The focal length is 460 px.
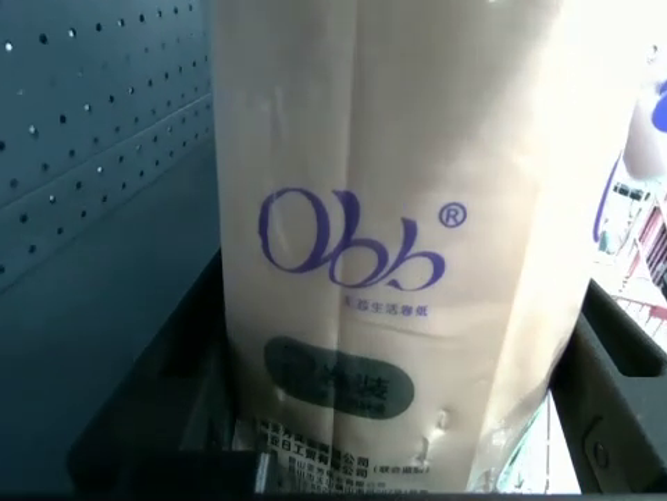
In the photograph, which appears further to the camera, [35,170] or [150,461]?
[35,170]

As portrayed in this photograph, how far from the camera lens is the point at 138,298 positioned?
0.323m

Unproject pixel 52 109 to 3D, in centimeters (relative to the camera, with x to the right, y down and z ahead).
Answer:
(-19.5, -9.8, 32.4)

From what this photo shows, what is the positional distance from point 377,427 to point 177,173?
0.436 metres

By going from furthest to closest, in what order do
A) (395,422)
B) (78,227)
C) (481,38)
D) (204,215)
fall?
1. (204,215)
2. (78,227)
3. (395,422)
4. (481,38)

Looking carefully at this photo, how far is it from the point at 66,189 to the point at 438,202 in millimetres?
351

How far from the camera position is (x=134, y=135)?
41.0 cm

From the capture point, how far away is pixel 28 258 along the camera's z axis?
31.4 centimetres

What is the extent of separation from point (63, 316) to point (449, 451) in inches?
11.43

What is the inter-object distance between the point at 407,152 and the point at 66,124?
1.151 feet

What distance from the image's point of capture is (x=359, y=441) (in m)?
0.081

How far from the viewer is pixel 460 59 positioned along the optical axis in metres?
0.056

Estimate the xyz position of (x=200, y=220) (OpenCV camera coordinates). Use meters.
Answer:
(-0.119, -0.027, 0.416)

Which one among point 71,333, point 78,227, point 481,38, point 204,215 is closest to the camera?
point 481,38

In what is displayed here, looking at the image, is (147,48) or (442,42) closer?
(442,42)

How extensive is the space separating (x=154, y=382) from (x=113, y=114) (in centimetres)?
36.4

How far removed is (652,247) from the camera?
2.781 ft

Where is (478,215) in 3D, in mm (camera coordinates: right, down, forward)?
(21, -5, 64)

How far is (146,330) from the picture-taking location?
30.1cm

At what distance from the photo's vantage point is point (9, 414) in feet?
0.801

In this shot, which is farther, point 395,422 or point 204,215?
point 204,215

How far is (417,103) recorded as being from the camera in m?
0.058

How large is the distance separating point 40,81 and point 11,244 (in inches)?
4.36
